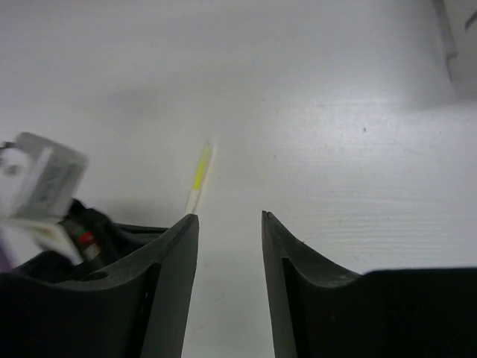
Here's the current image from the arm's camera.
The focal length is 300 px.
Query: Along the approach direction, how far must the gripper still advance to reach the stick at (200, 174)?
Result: 12.3cm
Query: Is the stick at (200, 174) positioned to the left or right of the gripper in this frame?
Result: Left
